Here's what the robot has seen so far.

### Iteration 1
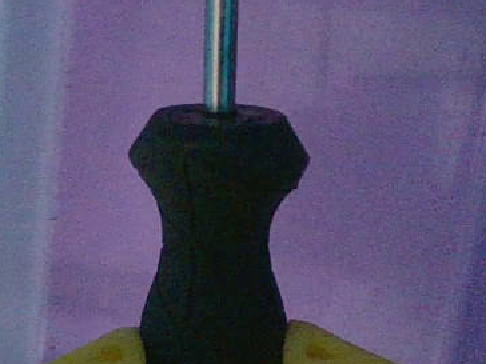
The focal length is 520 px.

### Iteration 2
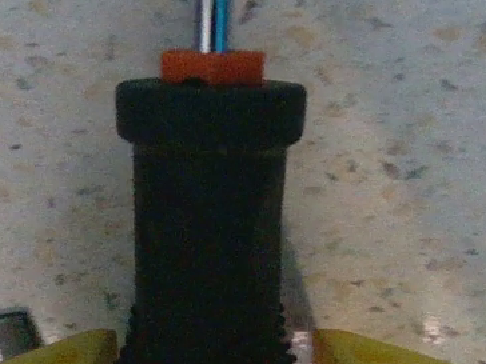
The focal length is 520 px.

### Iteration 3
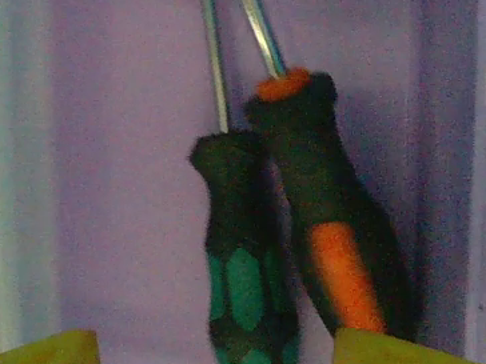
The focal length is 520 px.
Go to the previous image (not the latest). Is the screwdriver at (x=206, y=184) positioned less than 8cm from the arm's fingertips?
Yes.
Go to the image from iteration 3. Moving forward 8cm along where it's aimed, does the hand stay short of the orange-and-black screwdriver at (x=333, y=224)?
No.
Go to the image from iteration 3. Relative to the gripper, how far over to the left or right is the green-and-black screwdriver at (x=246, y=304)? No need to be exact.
1cm right, roughly.
